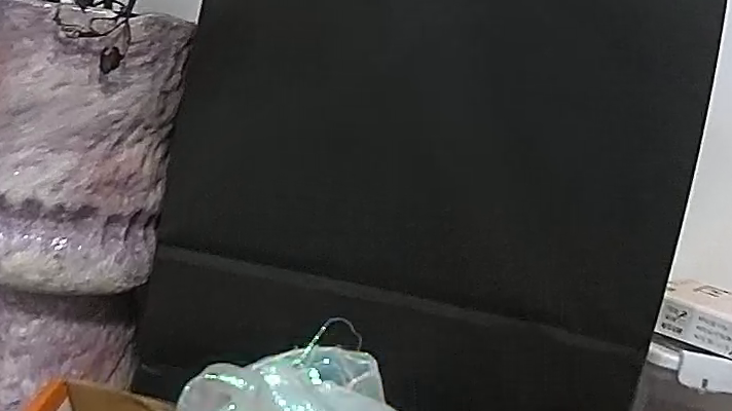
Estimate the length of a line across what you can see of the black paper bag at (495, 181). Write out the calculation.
True span ≈ 25.5 cm
Edges: (178, 119), (682, 218)
Span in pixels = √((682 − 178)² + (218 − 119)²) = 514 px
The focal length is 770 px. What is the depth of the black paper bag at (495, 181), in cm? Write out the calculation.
Distance from the camera = focal length × true span ÷ span in pixels = 770 × 25.5 ÷ 514 = 38.2 cm
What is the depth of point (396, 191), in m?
0.369
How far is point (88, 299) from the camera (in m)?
0.404
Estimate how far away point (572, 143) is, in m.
0.350
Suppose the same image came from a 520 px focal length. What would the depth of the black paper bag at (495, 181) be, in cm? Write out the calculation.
Distance from the camera = focal length × true span ÷ span in pixels = 520 × 25.5 ÷ 514 = 25.8 cm
